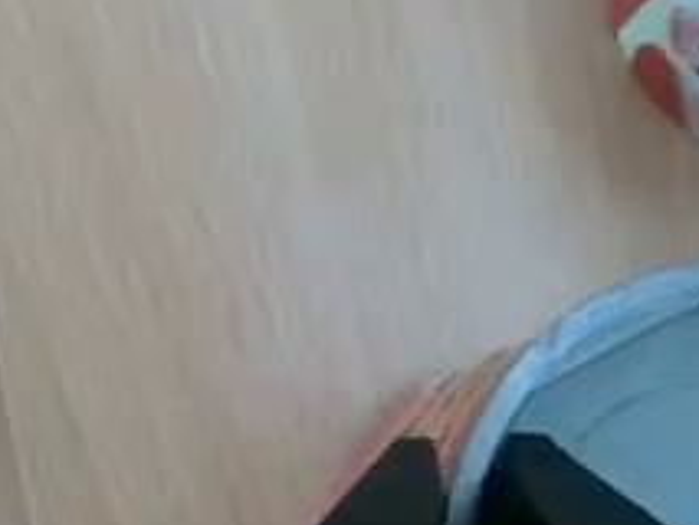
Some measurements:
Depth estimate for the point at (x=188, y=182), please.
A: 27.6 centimetres B: 18.8 centimetres
Answer:
B
Say how far the point at (x=211, y=477) is from the point at (x=572, y=520).
A: 16.9 centimetres B: 10.7 centimetres
Answer:
B
Need to know the nearer one: the point at (x=694, y=444) or the point at (x=615, y=162).
A: the point at (x=694, y=444) B: the point at (x=615, y=162)
Answer:
A
How far away does the point at (x=474, y=280) sit from the point where this was shot?
A: 36.2 centimetres B: 19.2 centimetres
Answer:
B
how far away is the point at (x=572, y=520) from the camera in this shot
A: 13.5 centimetres B: 8.2 centimetres
Answer:
B
distance camera the point at (x=185, y=346)
A: 18.3 centimetres B: 38.9 centimetres C: 8.6 centimetres D: 82.8 centimetres
Answer:
A
How far are the point at (x=615, y=162) and the point at (x=188, y=182) from each other?
A: 16.4 centimetres B: 23.7 centimetres C: 11.4 centimetres D: 7.9 centimetres
Answer:
D
